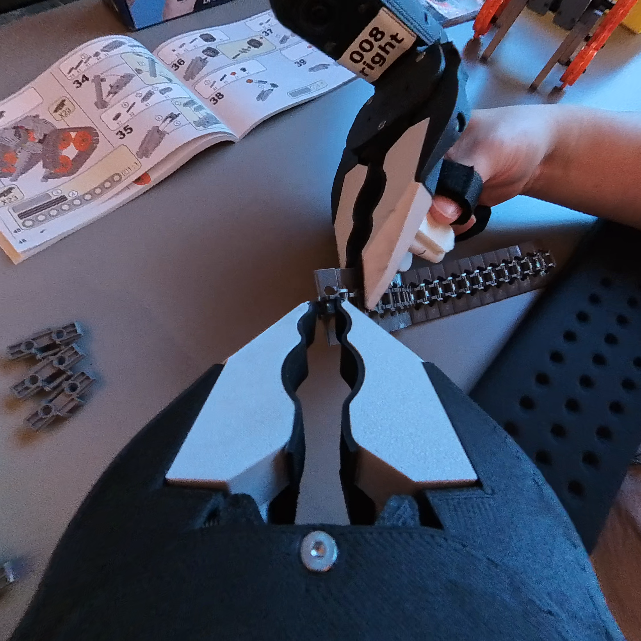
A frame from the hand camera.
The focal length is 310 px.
How far away from the viewer does pixel column 191, row 185 sit in inches? A rough figure will do. Spell it out.
ten inches

how much farther is pixel column 531, row 110 compared to pixel column 401, row 430
Use inches. A rough figure will do. Spell it out.
five inches

From where this photo was taken, how far away is pixel column 390, row 81 in inches? A rough figure will do. Spell it out.
eight inches

Judging from the image, how far is pixel column 567, row 57 from pixel column 390, row 81 in inches? A rough figure will do. Spell it out.
eleven inches

Okay, how far behind pixel column 599, row 330 does pixel column 523, row 86 sit in inches? A rough figure will do. Spell it out.
five inches

Find the depth of pixel column 567, row 57. Use inches. A rough figure will do. Spell it out.
thirteen inches

I'd like to know the distance between pixel column 191, row 185 and pixel column 401, row 430. Use inches. A rough figure will do. Spell it out.
ten inches

